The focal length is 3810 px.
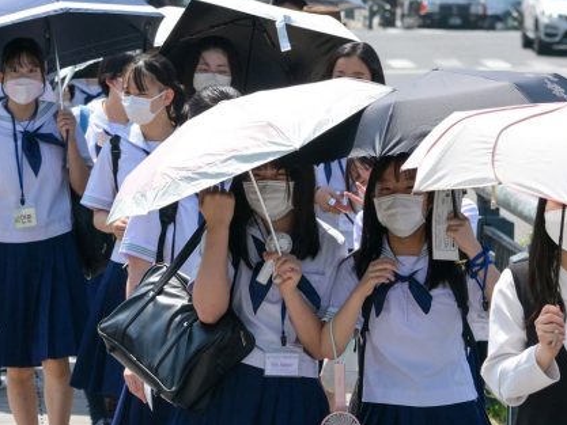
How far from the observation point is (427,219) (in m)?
11.0

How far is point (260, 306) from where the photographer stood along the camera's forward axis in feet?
36.6

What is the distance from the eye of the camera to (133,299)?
11648 mm

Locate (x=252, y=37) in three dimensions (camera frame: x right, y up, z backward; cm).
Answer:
(-14, 78, -1697)

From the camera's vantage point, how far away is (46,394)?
1610 centimetres

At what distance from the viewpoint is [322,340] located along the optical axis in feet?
35.7

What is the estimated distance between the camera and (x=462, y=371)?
11.1 m

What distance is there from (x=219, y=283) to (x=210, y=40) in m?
4.83

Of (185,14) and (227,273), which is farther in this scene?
(185,14)

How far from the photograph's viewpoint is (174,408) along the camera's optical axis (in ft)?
38.5

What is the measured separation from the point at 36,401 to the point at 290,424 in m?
5.13

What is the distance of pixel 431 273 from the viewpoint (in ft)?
36.1

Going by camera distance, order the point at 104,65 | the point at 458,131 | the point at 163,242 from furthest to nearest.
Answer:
1. the point at 104,65
2. the point at 163,242
3. the point at 458,131

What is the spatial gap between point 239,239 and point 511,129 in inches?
75.5

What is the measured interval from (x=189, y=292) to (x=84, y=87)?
11166mm

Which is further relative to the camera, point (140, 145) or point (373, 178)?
point (140, 145)

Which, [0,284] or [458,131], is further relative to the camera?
[0,284]

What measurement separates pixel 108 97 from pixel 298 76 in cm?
113

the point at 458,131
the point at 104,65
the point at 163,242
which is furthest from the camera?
the point at 104,65

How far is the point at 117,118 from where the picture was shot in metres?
16.7

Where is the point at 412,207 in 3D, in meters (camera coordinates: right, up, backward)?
(0.37, 0.02, -10.89)

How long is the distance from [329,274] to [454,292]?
44 cm

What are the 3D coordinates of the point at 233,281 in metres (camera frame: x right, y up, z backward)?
(-0.15, -0.20, -11.24)
